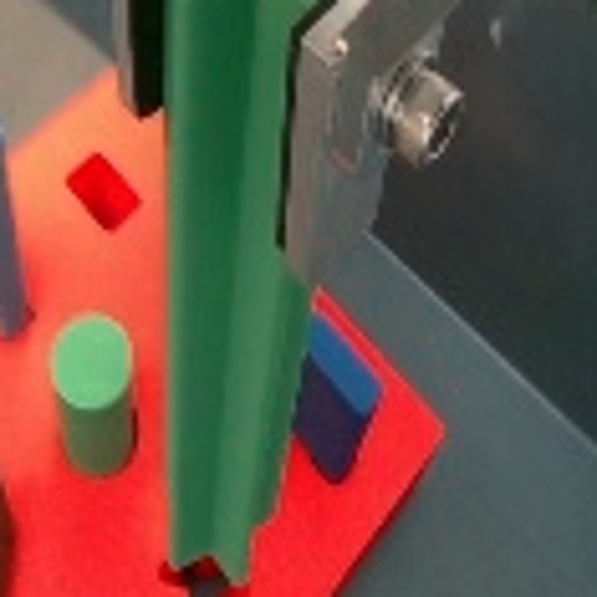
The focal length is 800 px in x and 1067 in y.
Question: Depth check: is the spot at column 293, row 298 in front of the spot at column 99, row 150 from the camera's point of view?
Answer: Yep

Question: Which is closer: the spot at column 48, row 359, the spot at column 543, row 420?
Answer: In the depth comparison of the spot at column 48, row 359 and the spot at column 543, row 420, the closer one is the spot at column 48, row 359.

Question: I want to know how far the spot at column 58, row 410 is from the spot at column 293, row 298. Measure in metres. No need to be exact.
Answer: The distance separating the spot at column 58, row 410 and the spot at column 293, row 298 is roughly 0.18 m.

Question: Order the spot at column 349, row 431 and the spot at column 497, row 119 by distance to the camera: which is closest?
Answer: Depth-wise, of the spot at column 349, row 431 and the spot at column 497, row 119, the nearer is the spot at column 349, row 431.

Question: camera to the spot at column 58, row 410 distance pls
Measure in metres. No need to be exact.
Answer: The spot at column 58, row 410 appears at a camera distance of 0.31 m.

